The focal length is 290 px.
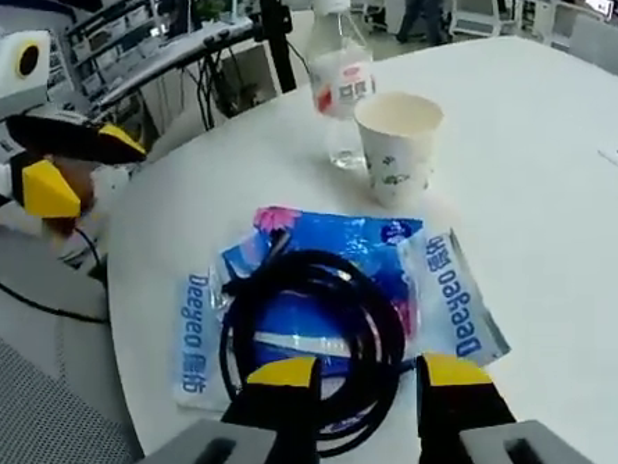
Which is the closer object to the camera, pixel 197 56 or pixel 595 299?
pixel 595 299

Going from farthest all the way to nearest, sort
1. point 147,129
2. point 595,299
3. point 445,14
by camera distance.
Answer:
1. point 445,14
2. point 147,129
3. point 595,299

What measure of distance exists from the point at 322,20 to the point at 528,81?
44.8 cm

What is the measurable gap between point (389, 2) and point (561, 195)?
14.186ft

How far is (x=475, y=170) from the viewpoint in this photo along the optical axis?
10.02 inches

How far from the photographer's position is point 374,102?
0.725ft

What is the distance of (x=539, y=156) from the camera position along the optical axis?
0.247m

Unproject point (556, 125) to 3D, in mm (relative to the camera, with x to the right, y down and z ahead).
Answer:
(333, -150, 279)

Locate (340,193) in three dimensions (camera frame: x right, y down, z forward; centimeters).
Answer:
(3.0, -3.6, 27.3)

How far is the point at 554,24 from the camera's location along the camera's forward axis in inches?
45.53

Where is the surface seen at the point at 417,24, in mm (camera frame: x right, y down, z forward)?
(1217, -2580, 2788)

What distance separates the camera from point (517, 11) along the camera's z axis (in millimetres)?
2072

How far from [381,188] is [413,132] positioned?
5.5cm

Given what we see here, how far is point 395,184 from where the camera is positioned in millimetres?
219

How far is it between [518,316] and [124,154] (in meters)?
0.310

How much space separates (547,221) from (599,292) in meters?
0.081

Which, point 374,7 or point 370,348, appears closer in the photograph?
point 370,348

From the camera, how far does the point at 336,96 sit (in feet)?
0.755

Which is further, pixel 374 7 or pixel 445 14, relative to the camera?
pixel 374 7

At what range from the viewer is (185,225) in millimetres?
298

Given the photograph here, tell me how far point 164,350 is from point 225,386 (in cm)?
7.5

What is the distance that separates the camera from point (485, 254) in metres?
0.193

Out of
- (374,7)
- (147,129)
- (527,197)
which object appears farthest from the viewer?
(374,7)
